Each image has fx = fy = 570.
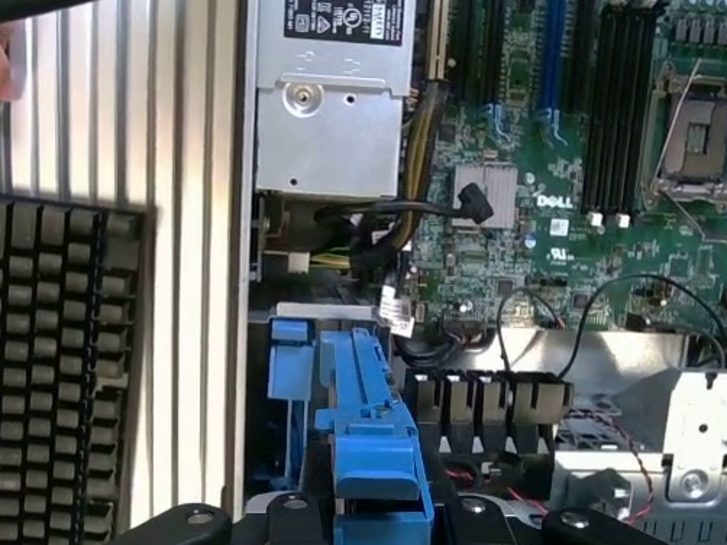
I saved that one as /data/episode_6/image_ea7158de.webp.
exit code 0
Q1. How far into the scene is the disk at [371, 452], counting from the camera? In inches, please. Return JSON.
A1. {"value_in": 4.7}

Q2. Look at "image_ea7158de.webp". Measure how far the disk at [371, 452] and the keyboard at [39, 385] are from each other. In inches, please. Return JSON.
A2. {"value_in": 13.6}

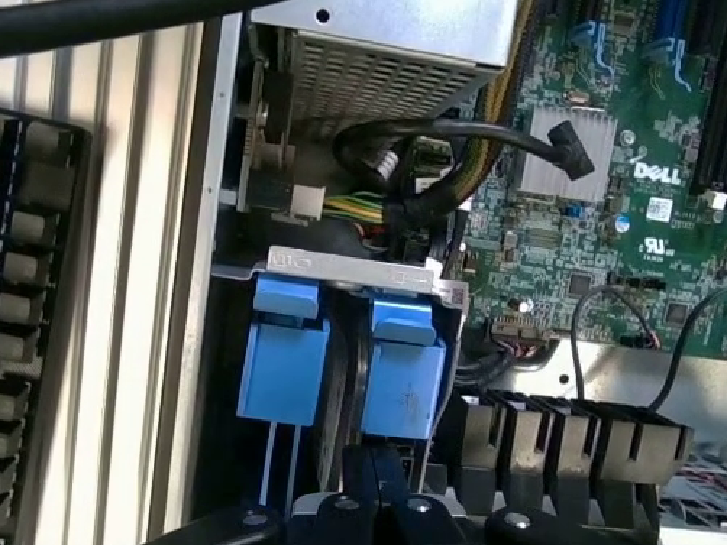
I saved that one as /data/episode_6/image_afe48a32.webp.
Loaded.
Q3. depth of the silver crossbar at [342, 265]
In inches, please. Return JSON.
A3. {"value_in": 5.9}

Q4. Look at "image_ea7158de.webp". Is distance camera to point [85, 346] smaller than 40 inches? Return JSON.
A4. {"value": true}

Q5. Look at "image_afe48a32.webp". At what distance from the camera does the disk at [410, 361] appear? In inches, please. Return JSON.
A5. {"value_in": 6.1}

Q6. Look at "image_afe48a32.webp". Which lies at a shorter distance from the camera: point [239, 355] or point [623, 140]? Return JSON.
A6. {"value": "point [239, 355]"}

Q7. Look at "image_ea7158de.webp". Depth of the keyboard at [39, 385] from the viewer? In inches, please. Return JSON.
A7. {"value_in": 14.9}

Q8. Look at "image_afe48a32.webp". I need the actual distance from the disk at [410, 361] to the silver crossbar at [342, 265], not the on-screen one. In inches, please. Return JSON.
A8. {"value_in": 1.3}

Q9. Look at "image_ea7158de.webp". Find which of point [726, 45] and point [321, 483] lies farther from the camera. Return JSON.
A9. {"value": "point [726, 45]"}

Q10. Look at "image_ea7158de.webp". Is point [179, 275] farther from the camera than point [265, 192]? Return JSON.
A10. {"value": true}

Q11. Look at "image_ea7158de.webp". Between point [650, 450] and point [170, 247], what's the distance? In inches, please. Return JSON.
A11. {"value_in": 13.9}

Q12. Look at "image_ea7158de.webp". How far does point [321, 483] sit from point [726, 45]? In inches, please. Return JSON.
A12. {"value_in": 17.8}

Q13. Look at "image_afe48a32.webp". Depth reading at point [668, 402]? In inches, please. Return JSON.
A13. {"value_in": 13.3}

